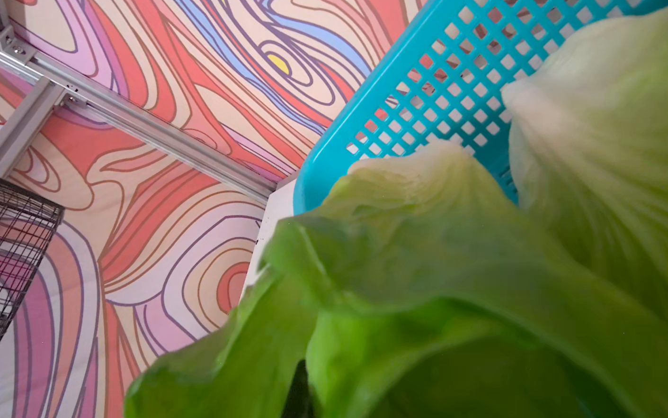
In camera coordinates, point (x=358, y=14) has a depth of thirty-two centimetres.
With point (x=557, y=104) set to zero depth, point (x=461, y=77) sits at eight centimetres.
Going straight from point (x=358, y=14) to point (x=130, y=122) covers forty-one centimetres.
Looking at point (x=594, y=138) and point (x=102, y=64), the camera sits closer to point (x=594, y=138).
